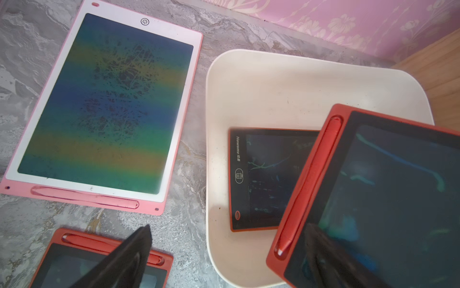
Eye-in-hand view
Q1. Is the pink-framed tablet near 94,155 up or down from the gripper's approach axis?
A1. down

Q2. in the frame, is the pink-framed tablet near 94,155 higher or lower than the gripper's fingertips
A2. higher

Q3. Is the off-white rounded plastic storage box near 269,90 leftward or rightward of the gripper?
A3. right

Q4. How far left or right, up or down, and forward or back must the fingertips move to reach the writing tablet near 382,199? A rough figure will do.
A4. right by 4 in; up by 0 in; forward by 1 in

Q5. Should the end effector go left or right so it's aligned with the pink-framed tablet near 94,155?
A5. left

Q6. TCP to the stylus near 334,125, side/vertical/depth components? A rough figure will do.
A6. right by 4 in; up by 1 in; forward by 3 in

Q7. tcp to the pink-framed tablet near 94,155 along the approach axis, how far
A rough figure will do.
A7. 5 in

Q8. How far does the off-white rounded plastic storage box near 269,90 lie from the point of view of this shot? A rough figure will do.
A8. 11 in

